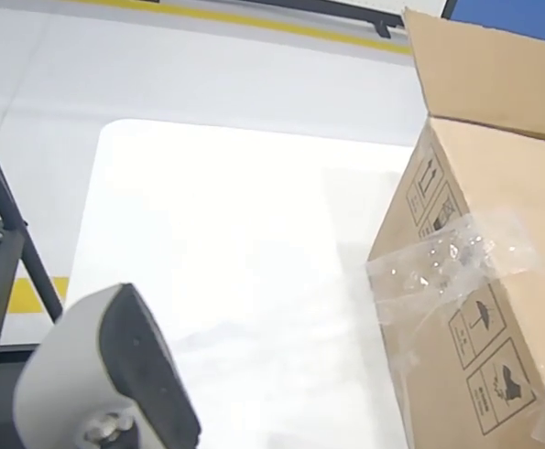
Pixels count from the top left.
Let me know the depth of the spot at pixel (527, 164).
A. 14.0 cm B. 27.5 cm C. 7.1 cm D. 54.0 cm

B.

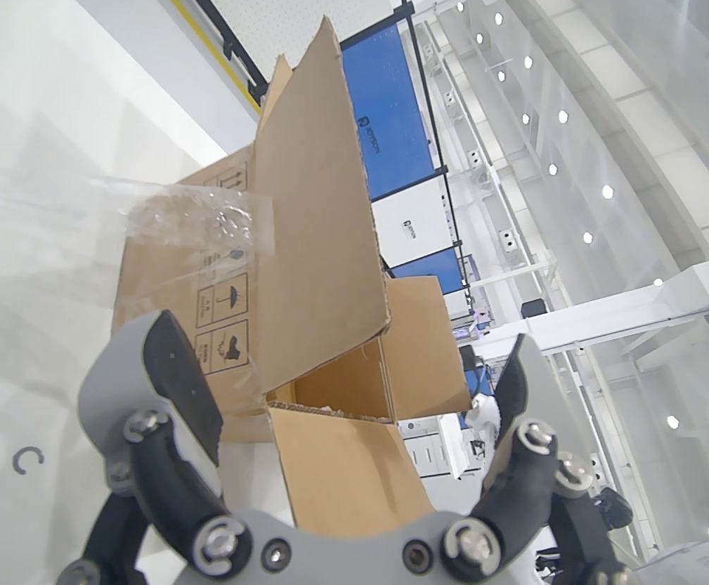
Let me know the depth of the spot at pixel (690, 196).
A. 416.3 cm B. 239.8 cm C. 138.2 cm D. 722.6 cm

A.

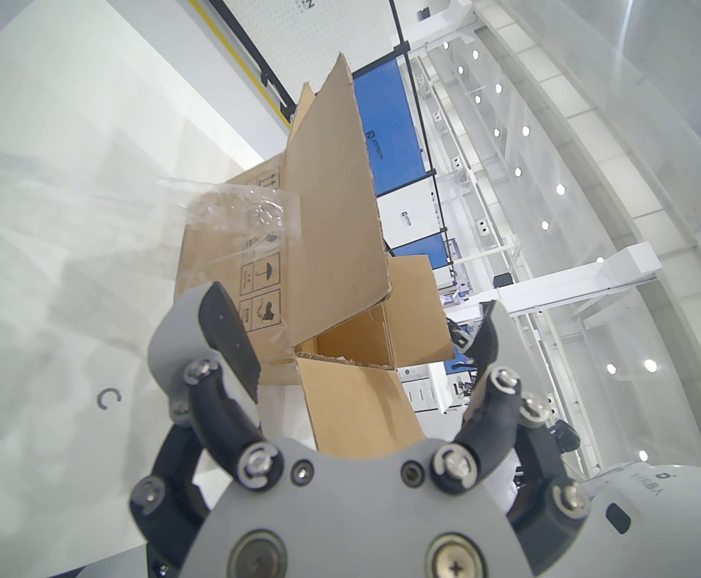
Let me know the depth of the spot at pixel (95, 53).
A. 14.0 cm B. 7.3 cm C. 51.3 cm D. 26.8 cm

D.

